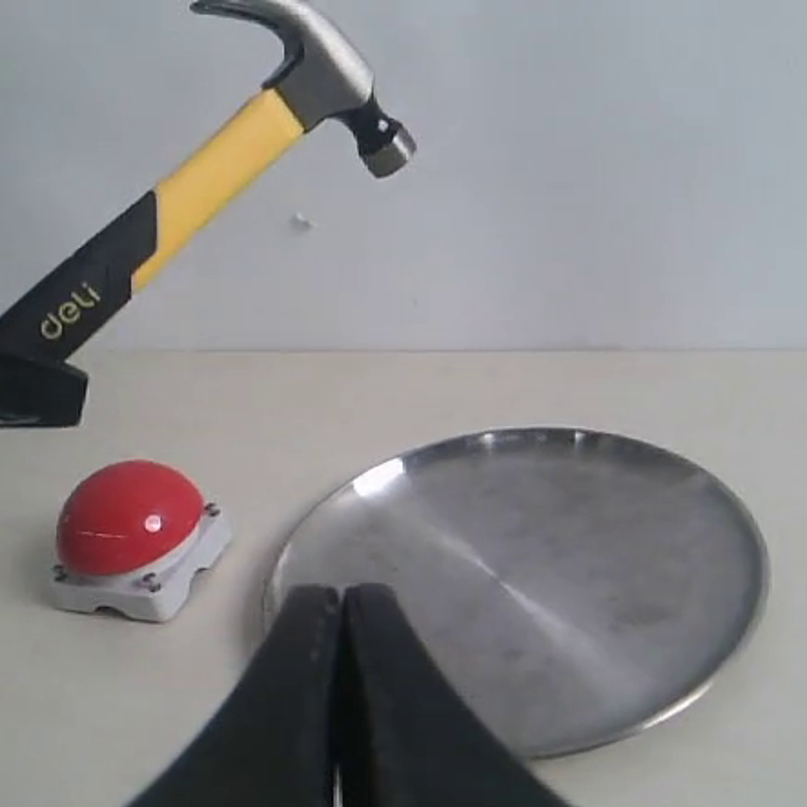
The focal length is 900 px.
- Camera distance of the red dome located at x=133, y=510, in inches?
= 21.1
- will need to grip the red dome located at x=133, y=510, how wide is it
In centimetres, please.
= 9.0
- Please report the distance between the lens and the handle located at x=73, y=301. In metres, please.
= 0.338
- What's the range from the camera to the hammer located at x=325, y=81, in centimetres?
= 36.8
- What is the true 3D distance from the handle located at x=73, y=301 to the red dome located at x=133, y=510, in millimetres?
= 225
